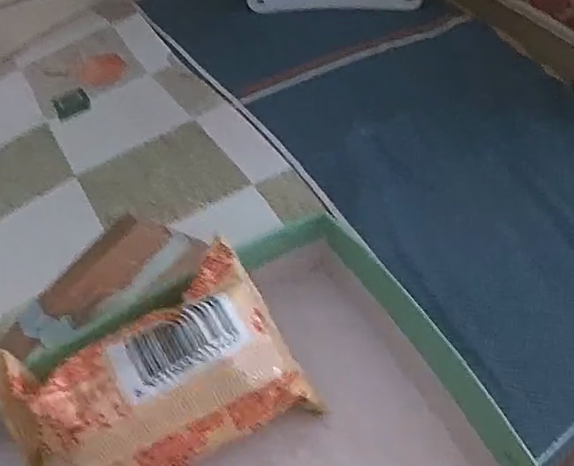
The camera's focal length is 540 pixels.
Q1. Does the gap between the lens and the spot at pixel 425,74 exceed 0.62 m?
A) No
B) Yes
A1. A

